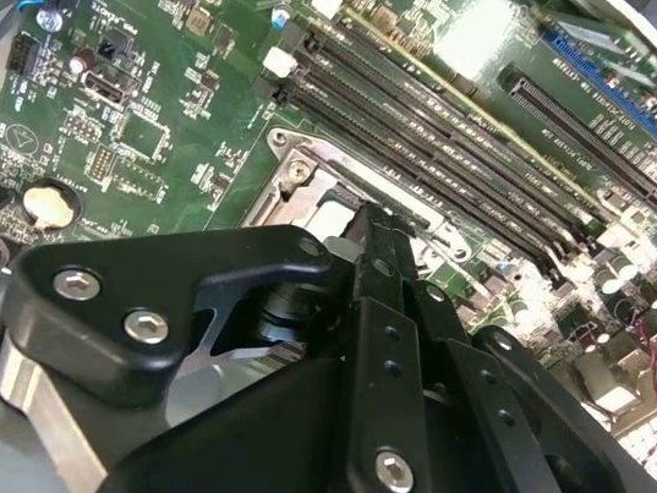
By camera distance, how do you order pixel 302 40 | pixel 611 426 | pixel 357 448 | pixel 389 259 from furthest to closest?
1. pixel 611 426
2. pixel 302 40
3. pixel 389 259
4. pixel 357 448

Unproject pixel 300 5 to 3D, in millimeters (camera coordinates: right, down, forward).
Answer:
(-9, -81, 165)

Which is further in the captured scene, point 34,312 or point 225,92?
point 225,92

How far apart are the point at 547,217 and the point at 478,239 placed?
30mm

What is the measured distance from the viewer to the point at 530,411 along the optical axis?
100 mm

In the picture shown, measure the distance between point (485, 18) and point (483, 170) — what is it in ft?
0.184

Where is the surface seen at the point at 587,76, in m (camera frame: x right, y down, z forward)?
(0.092, -0.061, 0.170)

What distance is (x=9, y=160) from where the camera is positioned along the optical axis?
0.662 ft

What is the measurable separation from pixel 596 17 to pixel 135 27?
0.146 metres

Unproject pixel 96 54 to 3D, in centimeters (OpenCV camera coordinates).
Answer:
(-8.1, -6.7, 17.3)

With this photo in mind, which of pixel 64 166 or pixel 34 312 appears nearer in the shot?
pixel 34 312

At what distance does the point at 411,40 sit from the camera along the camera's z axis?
0.561 feet

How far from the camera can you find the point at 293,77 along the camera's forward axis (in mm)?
172

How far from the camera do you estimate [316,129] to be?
0.623 feet

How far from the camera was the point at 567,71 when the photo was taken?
0.573 ft

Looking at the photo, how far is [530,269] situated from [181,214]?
0.522ft

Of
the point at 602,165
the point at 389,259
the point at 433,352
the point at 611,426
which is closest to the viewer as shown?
the point at 433,352

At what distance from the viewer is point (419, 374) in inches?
3.28

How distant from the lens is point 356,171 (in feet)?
0.643

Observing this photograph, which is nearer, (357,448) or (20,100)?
(357,448)

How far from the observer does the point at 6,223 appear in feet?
0.718

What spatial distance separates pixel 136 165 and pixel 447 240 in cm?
13.4

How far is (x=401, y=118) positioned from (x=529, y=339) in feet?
0.446
